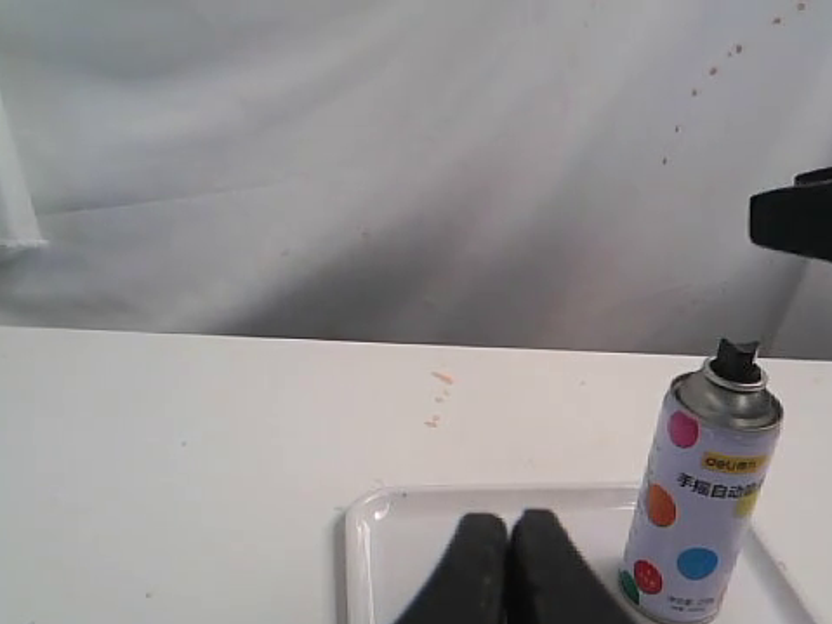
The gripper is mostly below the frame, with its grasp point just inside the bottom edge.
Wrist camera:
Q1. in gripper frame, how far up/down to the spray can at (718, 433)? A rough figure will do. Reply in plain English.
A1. Move 10 cm down.

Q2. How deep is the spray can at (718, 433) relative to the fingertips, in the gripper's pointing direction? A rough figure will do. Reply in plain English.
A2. Looks like 29 cm.

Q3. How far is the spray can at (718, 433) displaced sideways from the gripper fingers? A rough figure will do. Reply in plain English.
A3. Best guess: 11 cm to the right.

